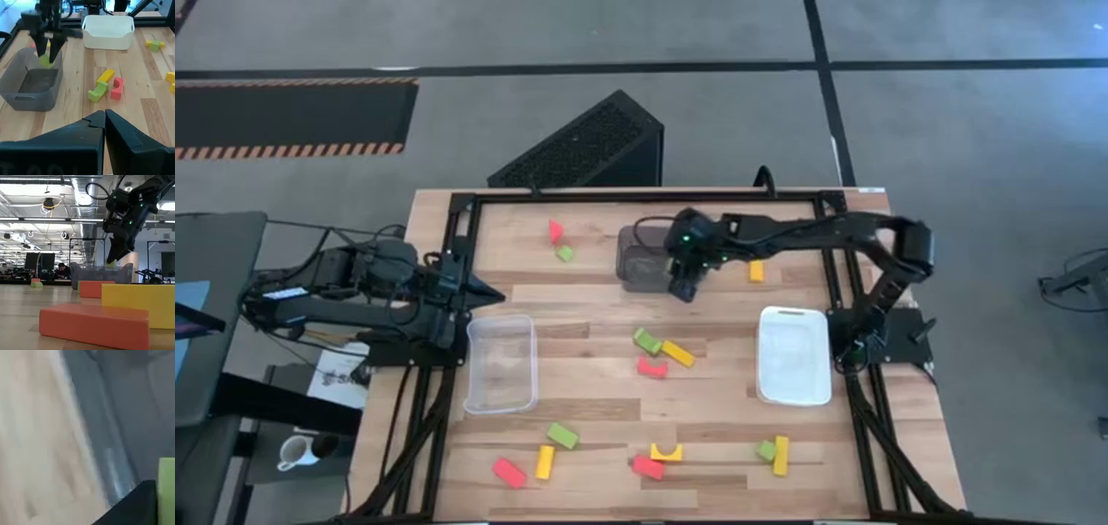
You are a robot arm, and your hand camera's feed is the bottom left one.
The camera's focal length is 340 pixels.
Q: How much distance separates the camera from the surface at column 7, row 406 (centimeters)? Reply in plain English.
A: The range from the camera to the surface at column 7, row 406 is 21.4 cm.
Q: depth of the surface at column 7, row 395
I need it in centimeters. Reply in plain English.
A: Relative to the camera, the surface at column 7, row 395 sits at a depth of 21.5 cm.
Q: Now find how far the surface at column 2, row 462 is from the surface at column 7, row 406. I need it in centimeters. Reply in plain English.
A: As the crow flies, the surface at column 7, row 406 to the surface at column 2, row 462 is 3.3 cm.
Q: Where along the depth axis is the surface at column 52, row 353, counting from the camera (centimeters)? Reply in plain English.
A: From the lens, the surface at column 52, row 353 is about 21.3 cm away.
Q: From the camera, how far is the surface at column 58, row 358 (centimeters)? Reply in plain English.
A: Looking through the camera, the surface at column 58, row 358 is about 21.1 cm away.
Q: please estimate depth for the surface at column 82, row 502
I need it in centimeters. Reply in plain English.
A: Measured from the camera, the surface at column 82, row 502 is 19.2 cm away.
